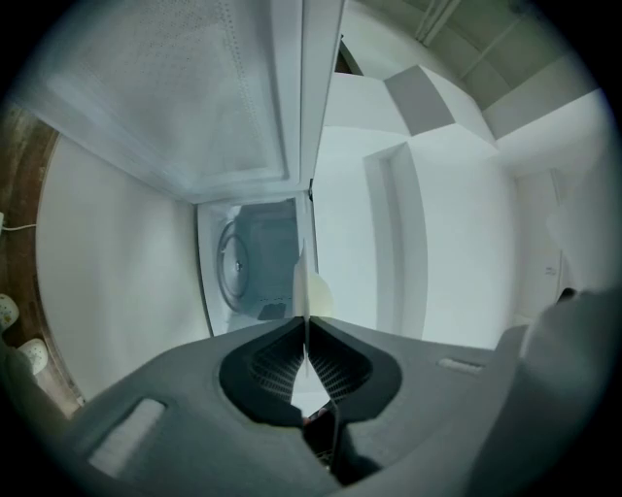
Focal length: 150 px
Which sits further from the lens, the surface at column 324, row 367 or the surface at column 398, row 273? Use a full sentence. Answer: Of the surface at column 398, row 273 and the surface at column 324, row 367, the one with the larger depth is the surface at column 398, row 273.
Which sits further from the lens, the surface at column 190, row 257 or the surface at column 365, row 219? Use a full sentence. Answer: Of the surface at column 365, row 219 and the surface at column 190, row 257, the one with the larger depth is the surface at column 365, row 219.
Which sits further from the lens, the surface at column 268, row 289 or the surface at column 243, row 188? Use a full sentence. Answer: Of the surface at column 243, row 188 and the surface at column 268, row 289, the one with the larger depth is the surface at column 268, row 289.
What's the depth of the surface at column 241, row 250 in this frame? Use a full sentence. Answer: The depth of the surface at column 241, row 250 is 42.0 centimetres.
